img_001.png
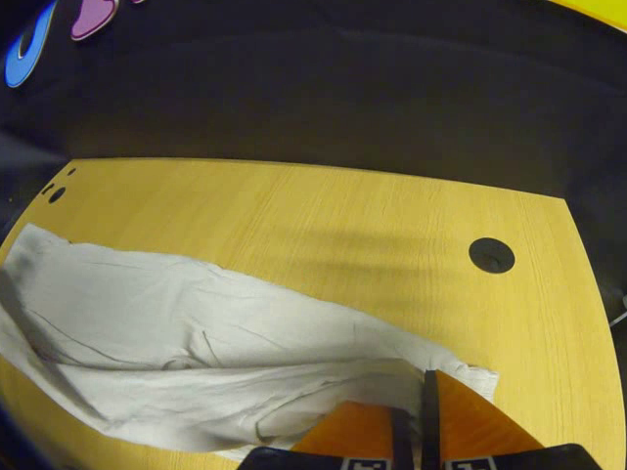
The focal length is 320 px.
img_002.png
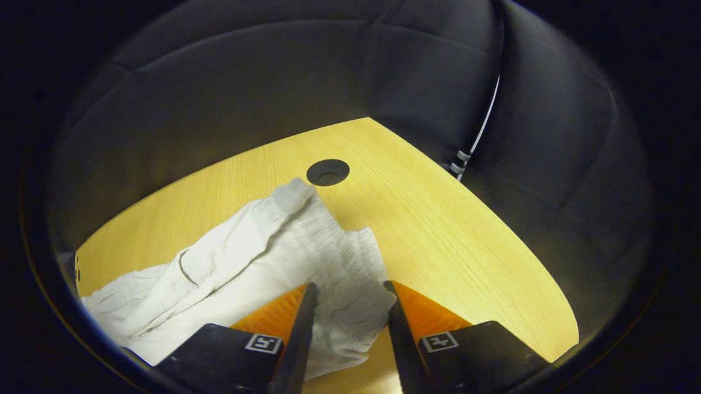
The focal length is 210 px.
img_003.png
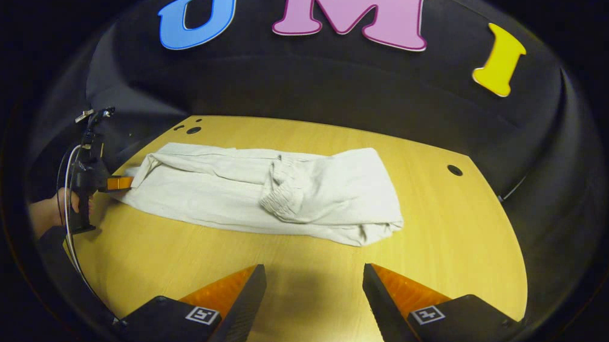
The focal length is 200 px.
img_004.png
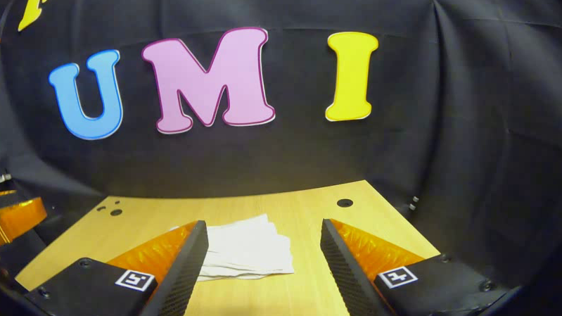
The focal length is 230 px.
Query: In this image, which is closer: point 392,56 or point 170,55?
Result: Point 170,55.
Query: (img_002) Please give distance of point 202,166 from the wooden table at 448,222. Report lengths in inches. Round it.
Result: 15 in.
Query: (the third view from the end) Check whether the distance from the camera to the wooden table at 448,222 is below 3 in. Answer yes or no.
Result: No.
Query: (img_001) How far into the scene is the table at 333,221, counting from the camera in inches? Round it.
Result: 15 in.
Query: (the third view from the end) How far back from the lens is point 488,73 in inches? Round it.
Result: 11 in.
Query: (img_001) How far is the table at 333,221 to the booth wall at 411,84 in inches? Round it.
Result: 8 in.
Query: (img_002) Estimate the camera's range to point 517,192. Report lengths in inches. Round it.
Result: 14 in.
